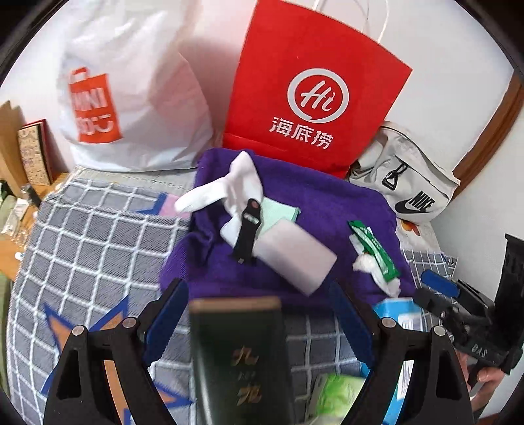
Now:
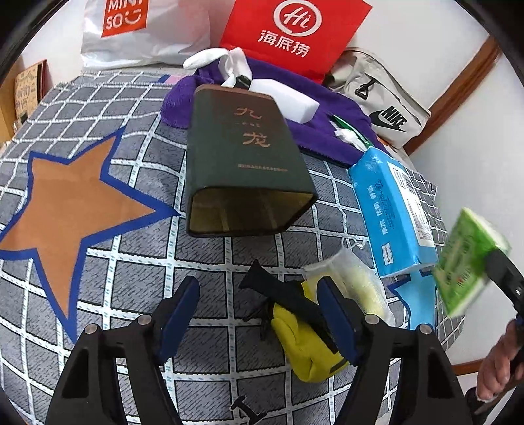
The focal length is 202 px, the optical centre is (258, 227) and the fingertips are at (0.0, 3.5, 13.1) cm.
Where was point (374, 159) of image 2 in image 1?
[385, 318]
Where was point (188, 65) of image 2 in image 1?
[181, 209]
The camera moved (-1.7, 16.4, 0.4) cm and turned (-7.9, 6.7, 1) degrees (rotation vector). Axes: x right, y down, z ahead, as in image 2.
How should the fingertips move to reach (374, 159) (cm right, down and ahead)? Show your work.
Same point in image 1: (385, 318)
Lens distortion: too large to triangulate
Depth ≈ 21.2 cm
Right of the camera ≈ 14.5 cm
Down from the camera ≈ -8.5 cm
Offset = (right, down, depth) - fingertips = (14.5, -8.5, 21.2) - (0.0, 3.5, 13.1) = (14.5, -12.0, 8.1) cm
Between the fingers? no
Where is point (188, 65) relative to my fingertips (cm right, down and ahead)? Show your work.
Same point in image 1: (181, 209)
Lens distortion: too large to triangulate
Depth ≈ 18.3 cm
Right of the camera ≈ -9.0 cm
Down from the camera ≈ -20.8 cm
Offset = (right, down, depth) - fingertips = (-9.0, -20.8, 18.3) - (0.0, 3.5, 13.1) = (-9.0, -24.3, 5.2) cm
Between the fingers? no
